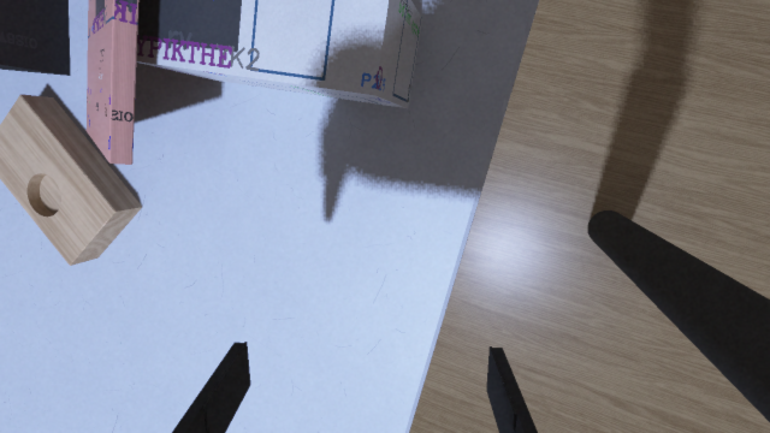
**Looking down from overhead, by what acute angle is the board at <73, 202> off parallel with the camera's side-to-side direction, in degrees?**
48

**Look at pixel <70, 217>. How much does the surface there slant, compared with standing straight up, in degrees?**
90

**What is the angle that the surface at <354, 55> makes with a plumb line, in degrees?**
90

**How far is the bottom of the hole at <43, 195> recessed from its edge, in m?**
0.007

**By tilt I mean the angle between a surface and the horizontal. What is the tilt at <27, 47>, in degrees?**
90

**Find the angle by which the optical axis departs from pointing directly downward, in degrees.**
17

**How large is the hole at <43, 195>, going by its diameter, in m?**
0.025

